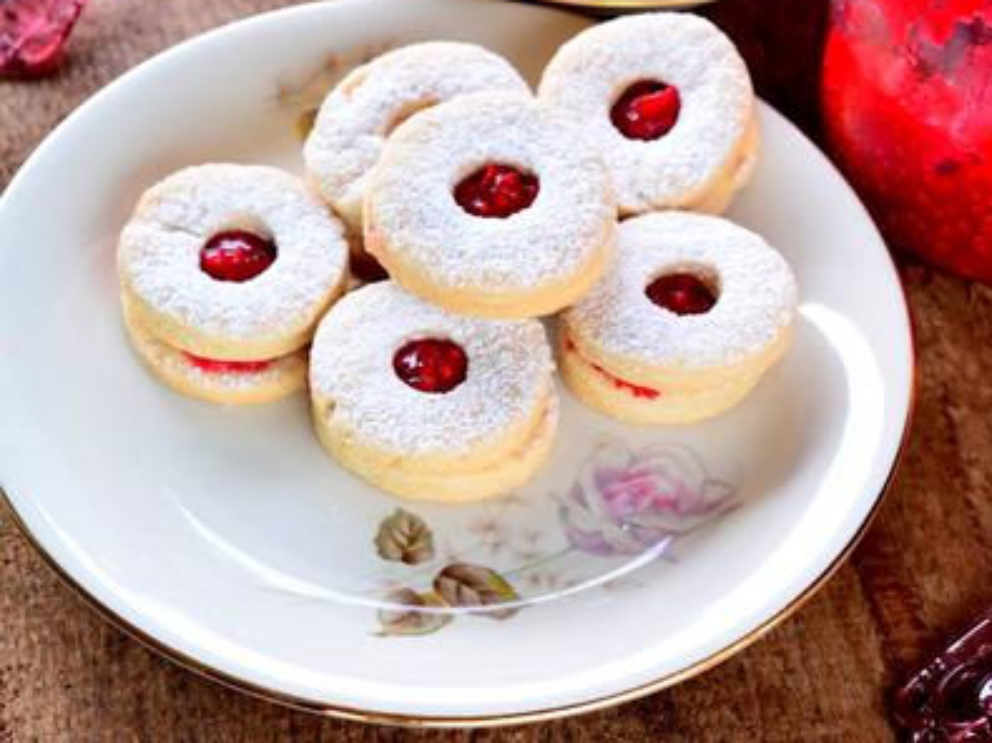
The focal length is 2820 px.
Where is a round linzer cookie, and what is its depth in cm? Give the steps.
Pixel: (490, 207)
Edge pixels: (367, 181), (611, 234)
Size in pixels = √((611 − 367)² + (234 − 181)²) = 250 px
Actual size ≈ 4.7 cm
Distance = focal length × actual size / size in pixels = 2820 × 4.7 / 250 = 53.0 cm
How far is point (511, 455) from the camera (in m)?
0.539
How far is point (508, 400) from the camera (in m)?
0.532
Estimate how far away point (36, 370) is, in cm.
54.5
